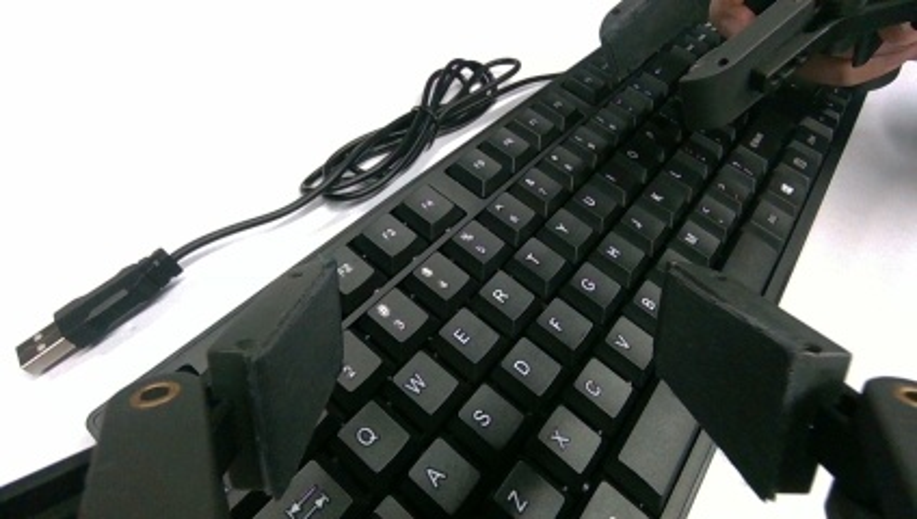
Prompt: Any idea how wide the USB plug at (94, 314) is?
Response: 1.2 cm

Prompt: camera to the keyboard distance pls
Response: 12.5 cm

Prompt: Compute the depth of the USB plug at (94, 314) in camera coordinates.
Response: 13.6 cm

